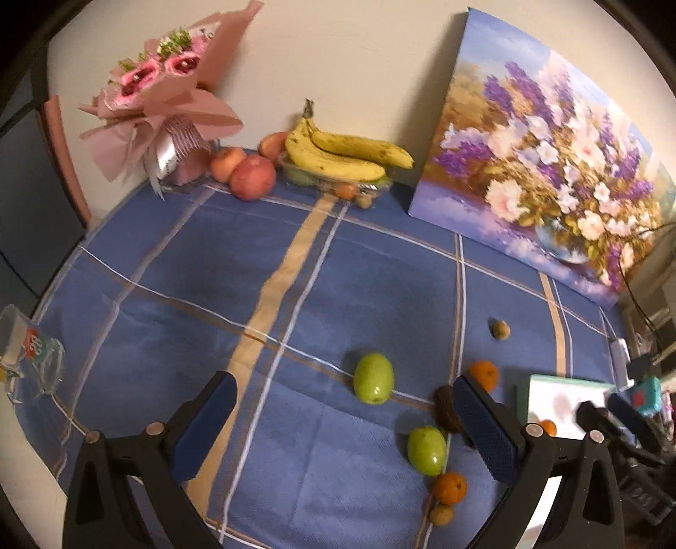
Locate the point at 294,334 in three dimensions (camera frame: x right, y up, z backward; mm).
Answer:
(-50, -40, -271)

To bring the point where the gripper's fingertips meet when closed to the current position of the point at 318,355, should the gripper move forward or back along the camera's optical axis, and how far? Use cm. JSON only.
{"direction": "forward", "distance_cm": 13.2}

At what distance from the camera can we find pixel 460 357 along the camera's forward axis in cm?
28.3

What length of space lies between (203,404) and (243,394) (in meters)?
0.17

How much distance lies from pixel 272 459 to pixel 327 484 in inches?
2.20

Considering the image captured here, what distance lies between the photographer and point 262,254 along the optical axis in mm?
323

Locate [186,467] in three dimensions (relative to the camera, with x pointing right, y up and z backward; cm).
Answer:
(-4.9, -5.4, -5.7)

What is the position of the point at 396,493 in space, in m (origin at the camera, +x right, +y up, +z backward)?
(0.053, -0.190, -0.194)

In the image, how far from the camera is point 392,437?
0.23 metres

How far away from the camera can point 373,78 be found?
1.033ft

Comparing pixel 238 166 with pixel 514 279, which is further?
pixel 514 279

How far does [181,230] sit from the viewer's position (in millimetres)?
329

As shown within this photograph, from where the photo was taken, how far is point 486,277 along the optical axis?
359 millimetres

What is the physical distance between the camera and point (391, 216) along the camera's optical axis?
0.40 m

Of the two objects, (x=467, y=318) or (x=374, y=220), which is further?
(x=374, y=220)

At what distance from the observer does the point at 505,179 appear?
32.0cm

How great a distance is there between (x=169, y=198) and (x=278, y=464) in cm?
45.1

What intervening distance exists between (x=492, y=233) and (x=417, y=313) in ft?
0.75

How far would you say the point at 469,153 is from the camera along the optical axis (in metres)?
0.31

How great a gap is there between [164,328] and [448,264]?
388mm

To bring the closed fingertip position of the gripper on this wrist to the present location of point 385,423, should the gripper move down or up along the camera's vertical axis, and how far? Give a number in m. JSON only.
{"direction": "down", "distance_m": 0.091}

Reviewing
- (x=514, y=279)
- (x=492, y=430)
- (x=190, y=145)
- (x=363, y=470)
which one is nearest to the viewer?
(x=492, y=430)

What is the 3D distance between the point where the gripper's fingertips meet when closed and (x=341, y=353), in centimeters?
13.9

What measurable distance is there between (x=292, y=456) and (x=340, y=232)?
0.949 ft

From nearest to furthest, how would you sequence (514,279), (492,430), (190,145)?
(492,430)
(190,145)
(514,279)

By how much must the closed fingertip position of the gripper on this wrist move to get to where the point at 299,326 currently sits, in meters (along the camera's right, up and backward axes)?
(-0.045, 0.003, -0.146)

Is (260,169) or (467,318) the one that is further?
(260,169)
